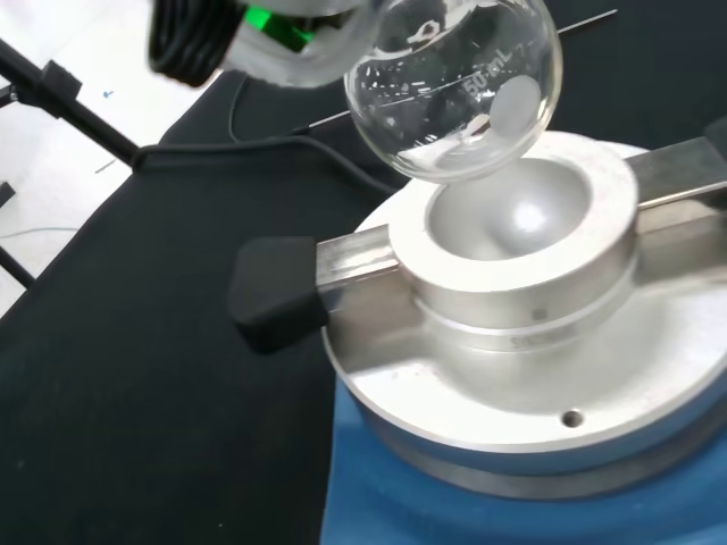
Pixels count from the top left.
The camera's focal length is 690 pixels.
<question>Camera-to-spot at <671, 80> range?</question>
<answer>44.0 centimetres</answer>
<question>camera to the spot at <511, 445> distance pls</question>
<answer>18.9 centimetres</answer>
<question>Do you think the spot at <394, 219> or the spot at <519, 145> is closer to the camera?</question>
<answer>The spot at <519, 145></answer>
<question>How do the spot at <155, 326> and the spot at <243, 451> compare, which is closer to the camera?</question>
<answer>The spot at <243, 451></answer>
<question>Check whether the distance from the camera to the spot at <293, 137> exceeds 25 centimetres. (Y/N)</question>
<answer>Y</answer>
